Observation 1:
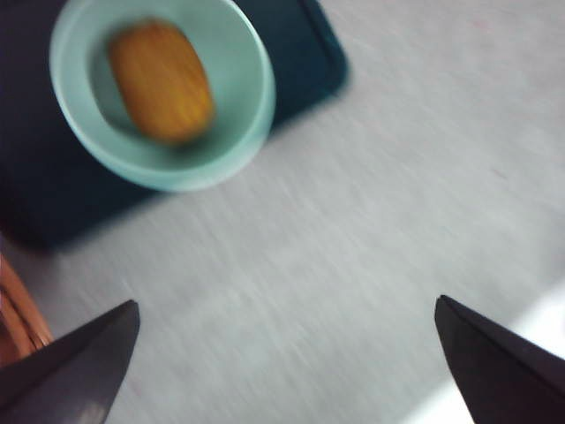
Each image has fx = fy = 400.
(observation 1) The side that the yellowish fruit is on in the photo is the left.
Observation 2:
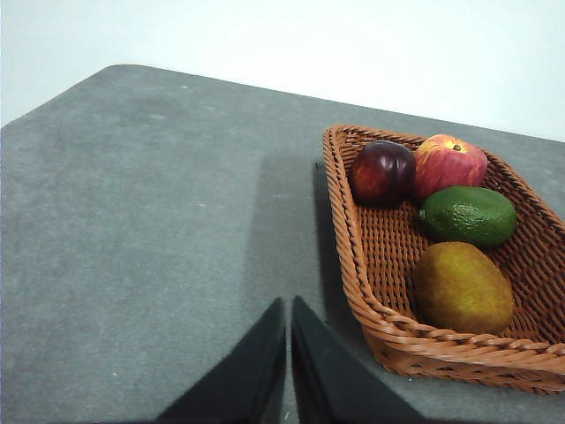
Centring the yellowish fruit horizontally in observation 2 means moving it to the left.
